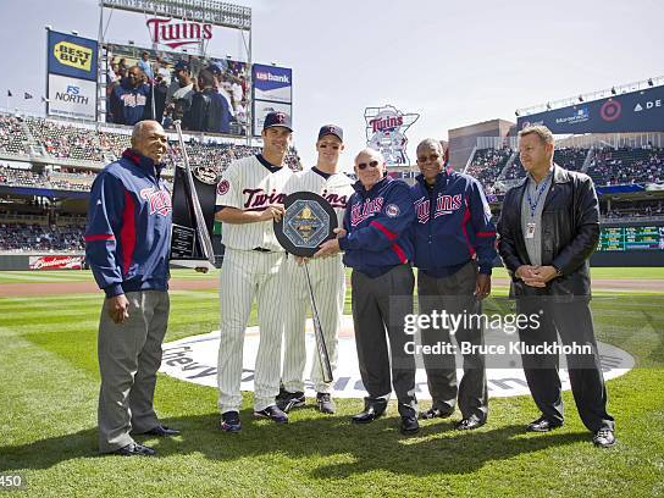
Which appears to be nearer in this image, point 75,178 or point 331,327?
point 331,327

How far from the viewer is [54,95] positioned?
1652 inches

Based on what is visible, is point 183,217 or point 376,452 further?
point 183,217

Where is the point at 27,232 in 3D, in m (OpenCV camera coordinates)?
(-24.92, -1.35, 41.94)

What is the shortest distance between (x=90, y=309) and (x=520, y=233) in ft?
35.2

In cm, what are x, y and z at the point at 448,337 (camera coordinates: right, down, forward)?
(93, 70, 414)

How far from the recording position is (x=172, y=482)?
9.40 feet

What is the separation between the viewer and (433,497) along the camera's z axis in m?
2.66

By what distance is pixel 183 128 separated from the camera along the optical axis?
4564cm

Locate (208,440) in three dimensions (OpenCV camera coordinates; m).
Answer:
(-0.86, 1.33, 3.60)

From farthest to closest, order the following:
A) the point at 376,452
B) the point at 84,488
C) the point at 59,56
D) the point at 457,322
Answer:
the point at 59,56 → the point at 457,322 → the point at 376,452 → the point at 84,488

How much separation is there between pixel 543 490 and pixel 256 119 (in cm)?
4926

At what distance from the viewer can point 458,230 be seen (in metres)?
4.08

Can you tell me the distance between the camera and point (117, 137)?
50.9 metres

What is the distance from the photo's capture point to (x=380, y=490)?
2.76 m

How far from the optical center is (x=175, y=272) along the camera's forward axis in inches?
1265

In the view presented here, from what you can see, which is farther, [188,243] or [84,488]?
[188,243]

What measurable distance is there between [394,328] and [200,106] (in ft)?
151

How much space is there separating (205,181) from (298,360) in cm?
188

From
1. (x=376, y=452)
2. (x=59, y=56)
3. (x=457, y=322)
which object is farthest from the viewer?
(x=59, y=56)

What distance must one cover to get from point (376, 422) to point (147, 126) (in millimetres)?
2810

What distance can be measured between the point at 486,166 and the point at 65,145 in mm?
40925

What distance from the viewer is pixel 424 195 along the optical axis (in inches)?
169
